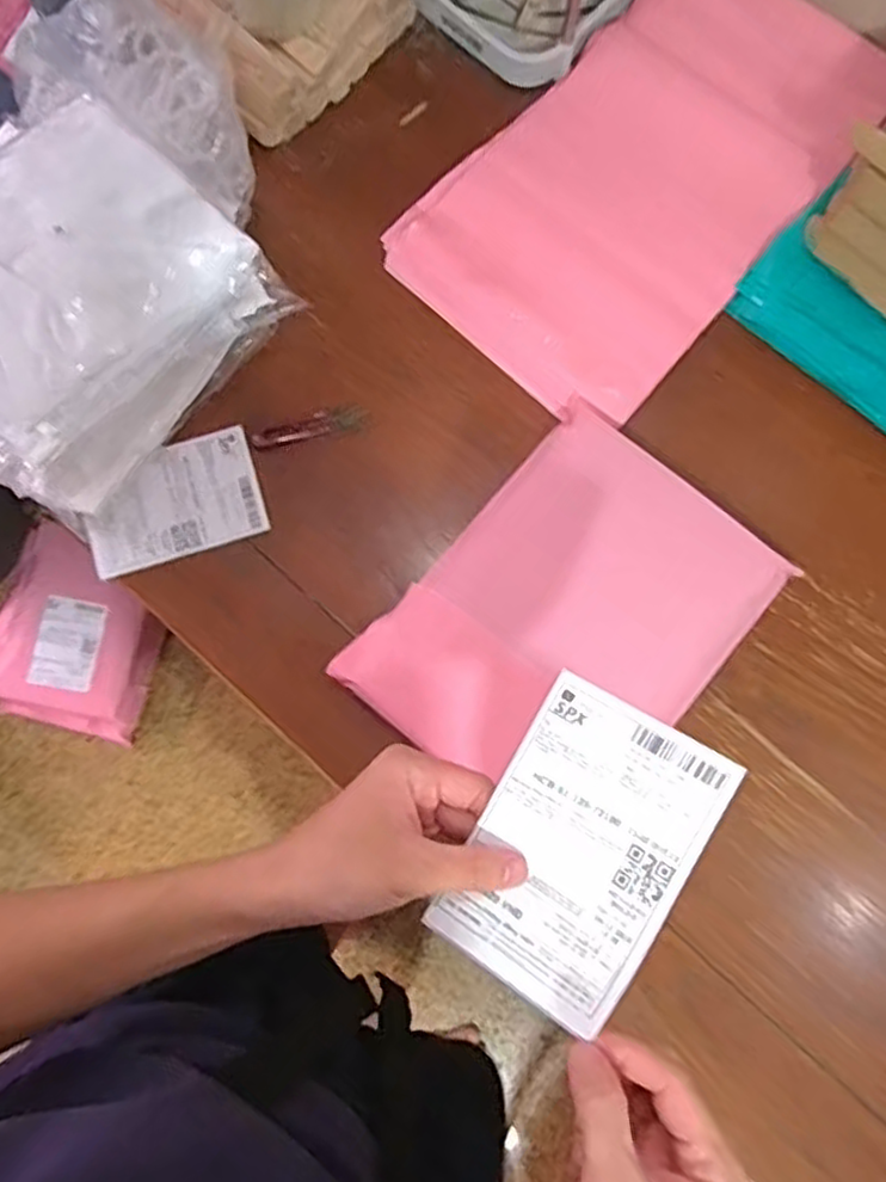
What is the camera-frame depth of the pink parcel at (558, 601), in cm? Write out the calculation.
Opposite edges: (673, 471), (437, 757)
Real size across the line of sight ≈ 30.3 cm
Size in pixels = √((673 - 437)² + (757 - 471)²) = 371 px
Focal length ≈ 800 px
Depth = focal length × real size / size in pixels = 800 × 30.3 / 371 = 65.3 cm
